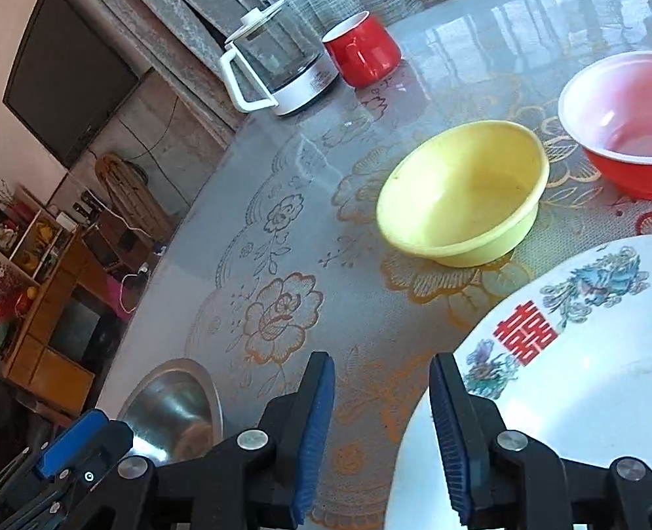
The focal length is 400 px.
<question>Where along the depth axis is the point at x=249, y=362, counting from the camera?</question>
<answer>About 0.321 metres.</answer>
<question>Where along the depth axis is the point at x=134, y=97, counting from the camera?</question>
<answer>About 1.411 metres.</answer>
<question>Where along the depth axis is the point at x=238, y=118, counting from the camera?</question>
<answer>About 1.242 metres.</answer>
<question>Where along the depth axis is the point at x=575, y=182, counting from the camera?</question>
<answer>About 0.222 metres.</answer>
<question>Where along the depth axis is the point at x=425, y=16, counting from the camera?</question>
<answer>About 0.586 metres.</answer>
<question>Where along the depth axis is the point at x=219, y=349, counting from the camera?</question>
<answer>About 0.358 metres.</answer>
